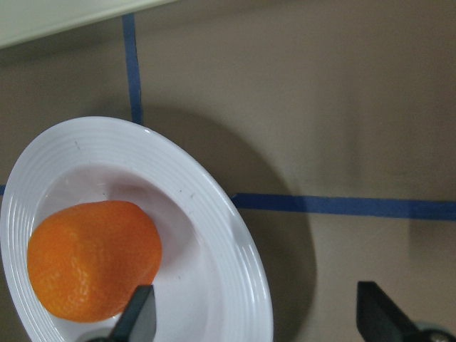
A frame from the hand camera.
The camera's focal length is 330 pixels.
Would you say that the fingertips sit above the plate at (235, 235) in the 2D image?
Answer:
no
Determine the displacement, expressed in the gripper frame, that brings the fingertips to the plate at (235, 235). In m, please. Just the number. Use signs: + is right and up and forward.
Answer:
(-0.009, 0.023, 0.015)
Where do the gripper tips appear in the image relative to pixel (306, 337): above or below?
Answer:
above
